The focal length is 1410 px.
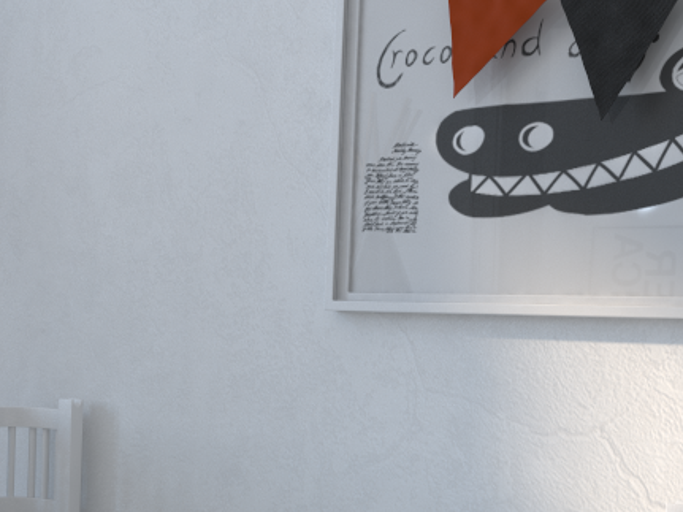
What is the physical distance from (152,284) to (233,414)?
25 centimetres

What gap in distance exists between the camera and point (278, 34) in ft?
6.75

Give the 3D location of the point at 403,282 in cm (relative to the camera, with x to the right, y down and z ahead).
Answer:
(8, 4, 190)

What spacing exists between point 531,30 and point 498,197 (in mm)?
210

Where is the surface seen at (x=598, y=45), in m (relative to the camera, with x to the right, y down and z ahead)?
(0.31, -0.25, 1.77)

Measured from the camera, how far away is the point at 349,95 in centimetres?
196

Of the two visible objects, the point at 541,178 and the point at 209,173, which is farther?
the point at 209,173

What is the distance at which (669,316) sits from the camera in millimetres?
1708

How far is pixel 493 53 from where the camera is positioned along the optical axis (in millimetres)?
1828

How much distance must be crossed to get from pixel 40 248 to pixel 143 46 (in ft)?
1.21

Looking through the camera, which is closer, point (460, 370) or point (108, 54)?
point (460, 370)

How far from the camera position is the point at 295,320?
2.01 meters

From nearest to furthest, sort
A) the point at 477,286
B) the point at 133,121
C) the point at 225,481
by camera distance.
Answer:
the point at 477,286
the point at 225,481
the point at 133,121

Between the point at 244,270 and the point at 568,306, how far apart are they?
0.51 meters

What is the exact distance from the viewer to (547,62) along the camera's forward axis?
5.96 feet

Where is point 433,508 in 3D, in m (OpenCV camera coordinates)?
(0.12, 0.34, 1.88)

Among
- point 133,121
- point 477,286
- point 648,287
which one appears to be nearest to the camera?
point 648,287

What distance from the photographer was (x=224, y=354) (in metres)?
2.07

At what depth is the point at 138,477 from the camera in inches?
84.2

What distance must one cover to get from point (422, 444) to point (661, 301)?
377mm

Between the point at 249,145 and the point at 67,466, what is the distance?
57 centimetres

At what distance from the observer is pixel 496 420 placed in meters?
1.84
